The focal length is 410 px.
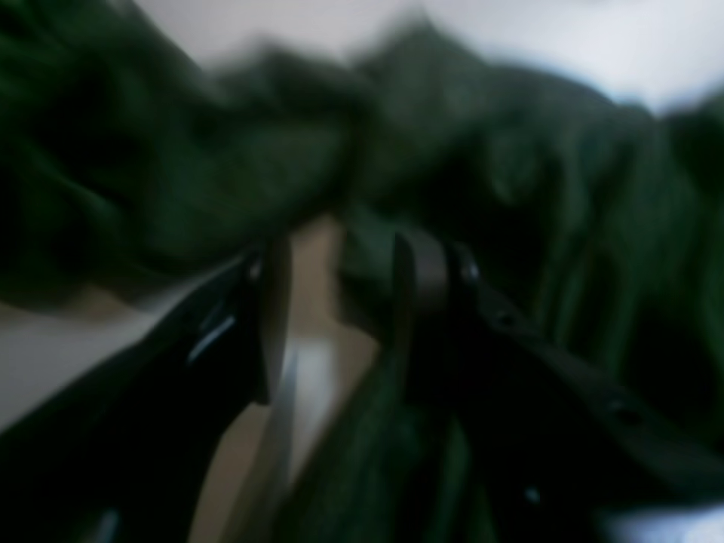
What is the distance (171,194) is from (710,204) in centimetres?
15.6

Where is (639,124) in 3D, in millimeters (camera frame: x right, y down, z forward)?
(81, -43, 122)

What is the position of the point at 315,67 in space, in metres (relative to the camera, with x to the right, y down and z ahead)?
(-0.015, -0.065, 0.130)

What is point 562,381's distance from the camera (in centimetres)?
6.4

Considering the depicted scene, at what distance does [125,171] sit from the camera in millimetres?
125

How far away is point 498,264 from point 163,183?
0.104 metres

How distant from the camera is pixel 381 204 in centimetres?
12.8

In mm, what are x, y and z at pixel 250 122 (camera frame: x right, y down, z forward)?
(-36, -48, 131)

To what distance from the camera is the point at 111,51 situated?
124mm

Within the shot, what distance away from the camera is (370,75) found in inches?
5.21

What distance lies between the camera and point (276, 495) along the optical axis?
12.8 centimetres

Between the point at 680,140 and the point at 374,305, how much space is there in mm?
101

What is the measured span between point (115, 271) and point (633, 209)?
0.158 meters

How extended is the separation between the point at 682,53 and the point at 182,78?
20.7 cm

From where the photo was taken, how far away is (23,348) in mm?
137

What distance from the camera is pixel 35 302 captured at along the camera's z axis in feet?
0.455

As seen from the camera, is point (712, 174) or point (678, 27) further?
point (678, 27)

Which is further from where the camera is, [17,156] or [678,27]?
[678,27]

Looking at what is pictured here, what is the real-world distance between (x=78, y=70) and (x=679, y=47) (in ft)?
0.776

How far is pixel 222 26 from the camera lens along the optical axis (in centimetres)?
17.0

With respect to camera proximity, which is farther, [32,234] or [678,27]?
[678,27]
